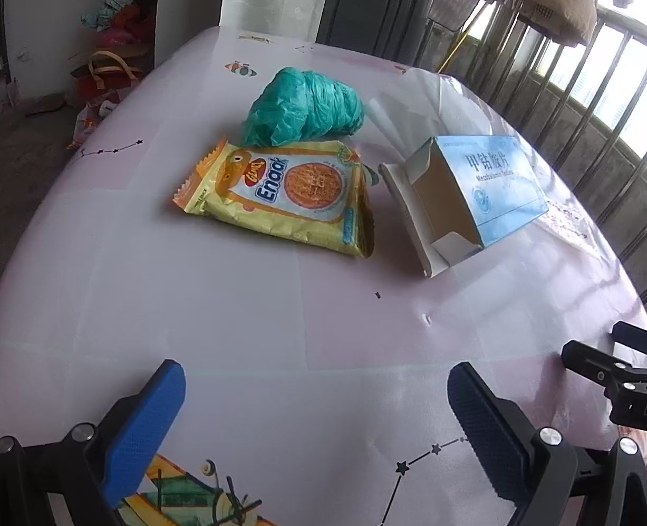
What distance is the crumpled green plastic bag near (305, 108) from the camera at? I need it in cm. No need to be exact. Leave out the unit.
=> 19
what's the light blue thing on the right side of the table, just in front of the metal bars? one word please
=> box
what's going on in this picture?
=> a gripper with blue-padded jaws is over a pale, shiny table cover holding a yellow snack packet, a crumpled teal plastic bag and an open light blue box.
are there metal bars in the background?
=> yes, at the upper right
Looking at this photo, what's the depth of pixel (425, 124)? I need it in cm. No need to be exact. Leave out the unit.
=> 23
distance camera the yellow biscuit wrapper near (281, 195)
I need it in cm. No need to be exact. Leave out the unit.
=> 18
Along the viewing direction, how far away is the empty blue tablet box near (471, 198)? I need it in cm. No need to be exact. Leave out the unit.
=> 16
